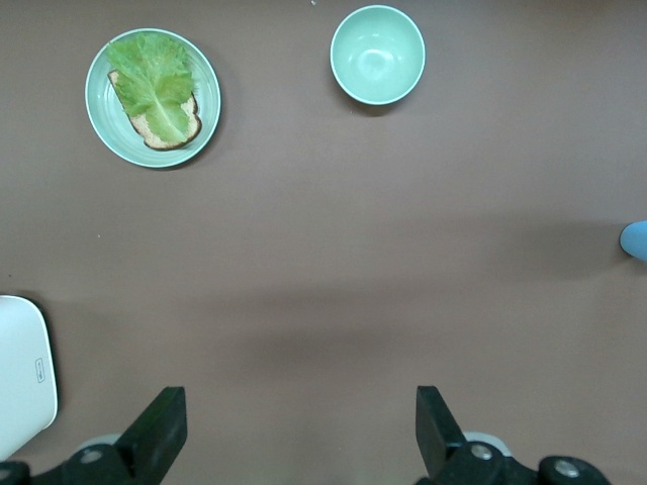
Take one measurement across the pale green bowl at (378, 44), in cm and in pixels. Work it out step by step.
Physical span ≈ 13.4 cm
Opposite edges: (331, 55), (425, 55)
Span in pixels = 425 - 331 = 94 px
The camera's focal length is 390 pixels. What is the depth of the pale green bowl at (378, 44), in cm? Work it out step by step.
Distance = focal length * physical span / span in pixels = 390 * 13.4 / 94 = 55.6 cm
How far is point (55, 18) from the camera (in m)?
0.582
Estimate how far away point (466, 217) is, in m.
0.636
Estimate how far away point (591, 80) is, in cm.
61.1
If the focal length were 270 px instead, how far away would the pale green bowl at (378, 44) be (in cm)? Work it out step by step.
Distance = focal length * physical span / span in pixels = 270 * 13.4 / 94 = 38.5 cm
